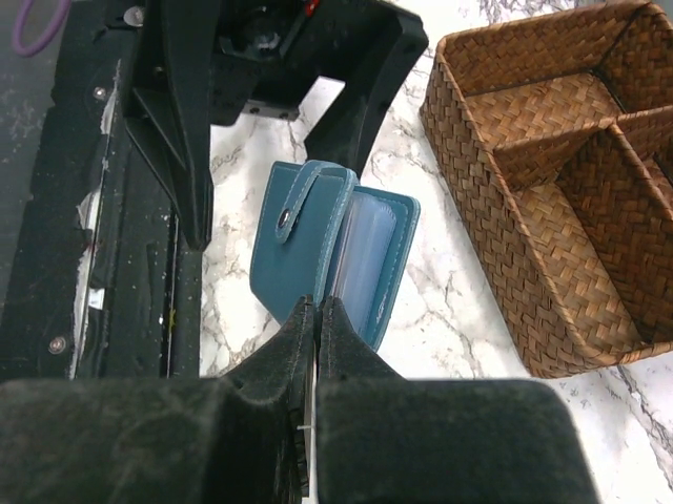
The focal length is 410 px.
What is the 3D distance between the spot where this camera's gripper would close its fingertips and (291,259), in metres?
0.030

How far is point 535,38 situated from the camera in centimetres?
34.3

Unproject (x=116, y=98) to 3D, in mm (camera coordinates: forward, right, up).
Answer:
(389, -213, 150)

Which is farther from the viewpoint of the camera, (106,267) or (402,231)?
(106,267)

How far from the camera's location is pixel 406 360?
0.983ft

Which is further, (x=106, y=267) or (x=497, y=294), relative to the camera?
(x=106, y=267)

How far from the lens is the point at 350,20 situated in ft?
0.643

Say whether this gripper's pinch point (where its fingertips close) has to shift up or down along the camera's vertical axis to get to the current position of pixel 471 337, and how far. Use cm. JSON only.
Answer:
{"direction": "down", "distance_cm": 4.2}

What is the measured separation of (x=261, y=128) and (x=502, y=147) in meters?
0.213

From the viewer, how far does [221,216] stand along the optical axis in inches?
13.57

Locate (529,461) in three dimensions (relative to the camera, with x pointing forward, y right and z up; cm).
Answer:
(2.9, 1.4, -1.5)

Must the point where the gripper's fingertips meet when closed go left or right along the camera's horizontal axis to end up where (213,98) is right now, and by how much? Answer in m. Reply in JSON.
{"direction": "left", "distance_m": 0.061}

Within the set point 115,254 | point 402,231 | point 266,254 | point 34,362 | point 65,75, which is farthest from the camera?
point 65,75

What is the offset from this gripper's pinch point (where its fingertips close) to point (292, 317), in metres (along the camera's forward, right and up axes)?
(-0.025, -0.008, 0.001)

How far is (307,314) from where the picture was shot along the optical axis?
0.126m

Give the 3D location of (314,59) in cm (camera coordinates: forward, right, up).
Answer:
(21.2, -1.3, 10.1)

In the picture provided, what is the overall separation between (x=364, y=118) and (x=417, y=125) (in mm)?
174

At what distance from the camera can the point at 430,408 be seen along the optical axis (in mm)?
32

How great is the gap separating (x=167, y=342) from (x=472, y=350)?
0.745ft

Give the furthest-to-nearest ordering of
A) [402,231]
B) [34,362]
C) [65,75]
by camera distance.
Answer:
[65,75], [34,362], [402,231]

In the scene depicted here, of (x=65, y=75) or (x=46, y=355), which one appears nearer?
(x=46, y=355)

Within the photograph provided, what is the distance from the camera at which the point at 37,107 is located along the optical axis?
386 mm

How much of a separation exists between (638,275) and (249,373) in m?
0.315

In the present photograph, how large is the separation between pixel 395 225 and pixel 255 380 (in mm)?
89

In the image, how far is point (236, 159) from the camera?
366mm

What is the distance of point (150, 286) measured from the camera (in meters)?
0.323

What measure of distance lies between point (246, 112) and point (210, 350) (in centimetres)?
17.0
